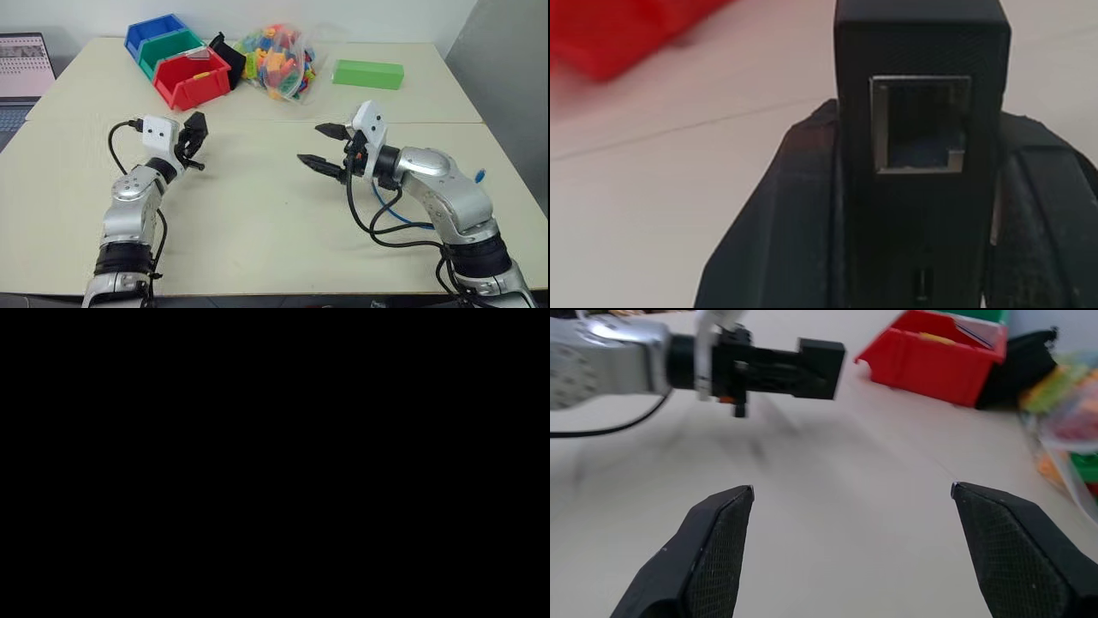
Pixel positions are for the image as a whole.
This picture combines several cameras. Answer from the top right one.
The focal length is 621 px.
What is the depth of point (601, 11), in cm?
23.8
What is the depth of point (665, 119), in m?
0.23
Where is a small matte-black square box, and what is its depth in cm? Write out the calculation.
Position in the image: (918, 105)
Edge pixels: (841, 125), (996, 125)
Span in the image = 996 - 841 = 155 px
Real span ≈ 1.8 cm
Depth = focal length × real span / span in the image = 621 × 1.8 / 155 = 7.2 cm
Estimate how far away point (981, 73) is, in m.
0.07
